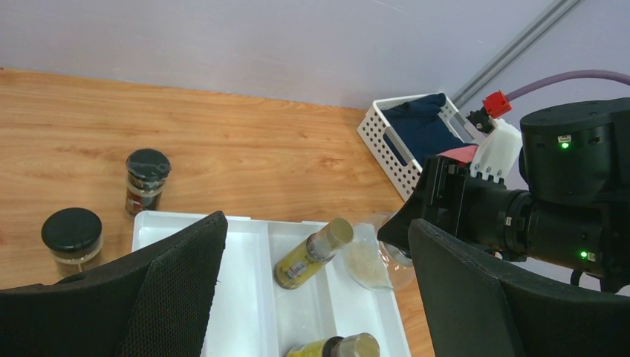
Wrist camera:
[request] Would a move to the left bring the gripper in line with the white divided tray at (267, 319)?
[reply] yep
[request] What is the depth gap between the gripper fingertips and the white divided tray at (267, 319), along the approach direction only?
[reply] around 4.1 centimetres
[request] Where along the depth axis is the bottle at (296, 268), counting from the camera?
[reply] around 38.8 centimetres
[request] The bottle at (296, 268) sits on which side of the fingers, left or right?
[reply] left
